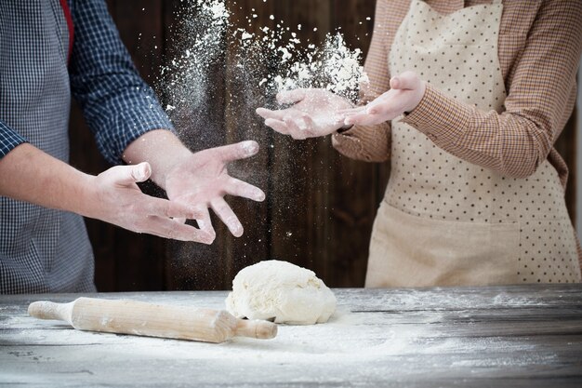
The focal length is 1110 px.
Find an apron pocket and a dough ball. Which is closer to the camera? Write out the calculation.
Apron pocket: pixel (440, 252), depth ≈ 210.1 cm
Dough ball: pixel (280, 294), depth ≈ 172.9 cm
Compare the depths: 172.9 < 210.1
Closer to the camera: dough ball
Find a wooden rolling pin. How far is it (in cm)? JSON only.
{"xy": [151, 320], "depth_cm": 163.6}
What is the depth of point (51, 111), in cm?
201.1
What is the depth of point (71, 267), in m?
2.055
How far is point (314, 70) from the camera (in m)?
1.930
